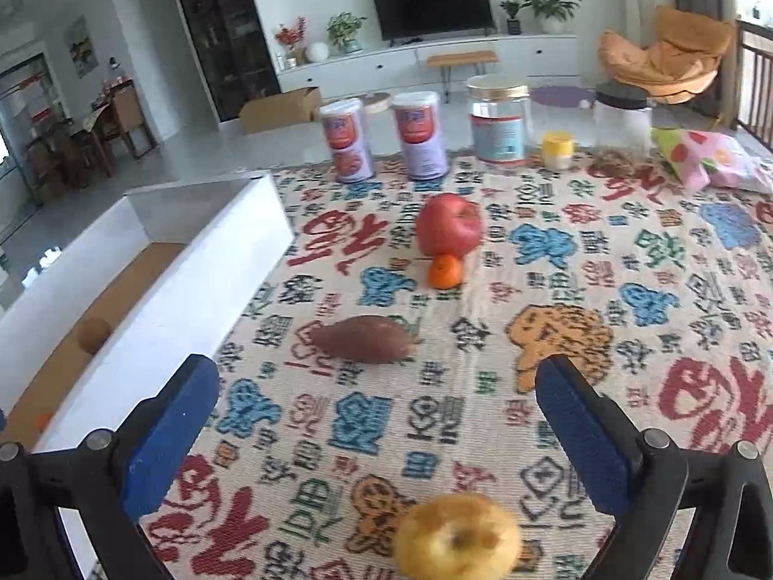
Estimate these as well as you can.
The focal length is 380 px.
Query: Which one is more in the foreground, the round fruit at (456, 546) or the sweet potato at (370, 340)? Answer in JSON.
Result: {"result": "round fruit"}
Query: the sweet potato at (370, 340) how wide
Measure in m. Answer in JSON.
Result: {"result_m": 0.038}
Query: For a 0.028 meters opening, is the red apple at (449, 223) narrow enough? Answer in JSON.
Result: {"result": false}
